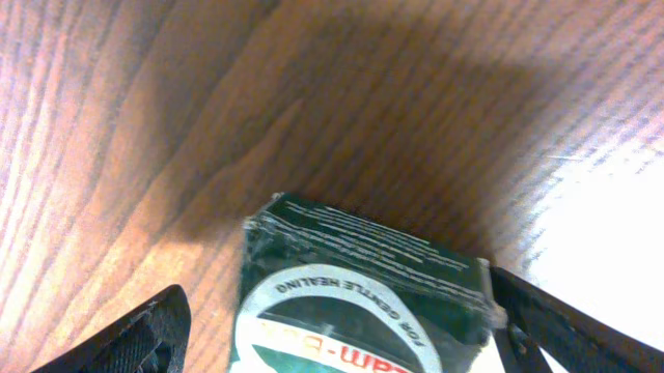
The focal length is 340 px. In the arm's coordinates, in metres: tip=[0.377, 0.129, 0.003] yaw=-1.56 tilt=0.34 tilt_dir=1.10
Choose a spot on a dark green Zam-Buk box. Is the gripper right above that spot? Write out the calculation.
Dark green Zam-Buk box: pixel (365, 300)
Where the gripper would land: (328, 308)
Gap right in the picture ≈ 0.012 m
Gap up in the picture ≈ 0.011 m
Picture right, in the arm's axes = (cos(yaw), sin(yaw)) = (cos(-1.56), sin(-1.56)) = (0.011, -1.000)
Picture up, in the arm's axes = (-sin(yaw), cos(yaw)) = (1.000, 0.011)
Move = gap right × picture right + gap up × picture up = 0.012 × (0.011, -1.000) + 0.011 × (1.000, 0.011) = (0.011, -0.012) m
Target = tip + move = (0.377, 0.129) + (0.011, -0.012) = (0.388, 0.117) m
Length of the move = √(0.011² + (-0.012)²) = 0.016 m
Lined up (within 0.02 m)? 0.016 < 0.02, so yes
